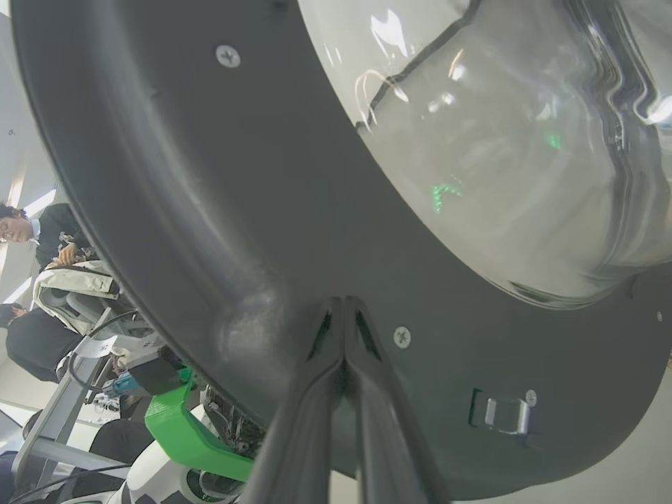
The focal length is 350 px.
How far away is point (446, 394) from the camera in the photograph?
124 millimetres

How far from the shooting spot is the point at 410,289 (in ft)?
0.394

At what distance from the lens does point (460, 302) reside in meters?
0.127

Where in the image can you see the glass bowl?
(516,140)

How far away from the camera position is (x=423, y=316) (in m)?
0.121

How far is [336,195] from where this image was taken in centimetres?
11.5

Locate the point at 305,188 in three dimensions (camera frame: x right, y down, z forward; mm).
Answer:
(-10, -21, 113)

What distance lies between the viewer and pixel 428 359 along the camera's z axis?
0.122m

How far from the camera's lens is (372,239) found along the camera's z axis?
0.386 ft

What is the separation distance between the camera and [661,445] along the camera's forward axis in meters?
0.390
